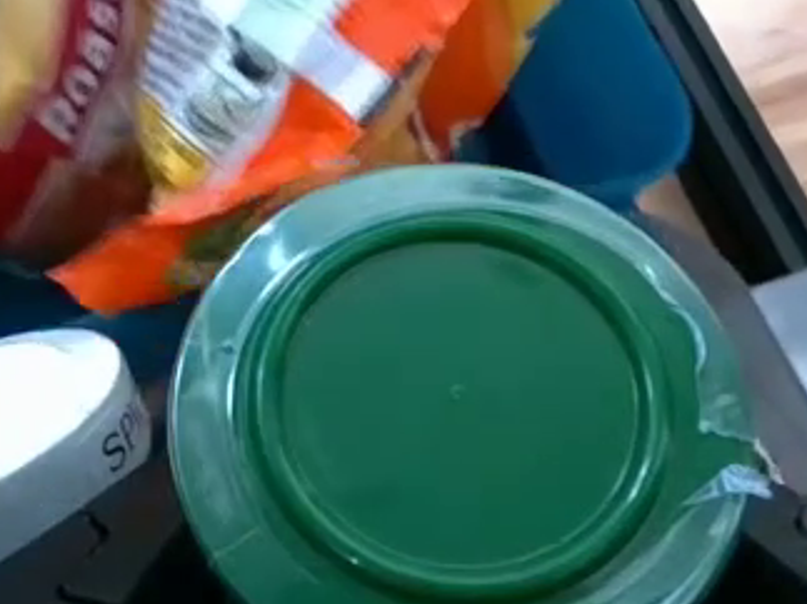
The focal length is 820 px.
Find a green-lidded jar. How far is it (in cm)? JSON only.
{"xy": [453, 420], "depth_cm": 6.1}
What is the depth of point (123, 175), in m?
0.164
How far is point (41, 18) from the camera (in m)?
0.139
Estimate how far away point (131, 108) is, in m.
0.160
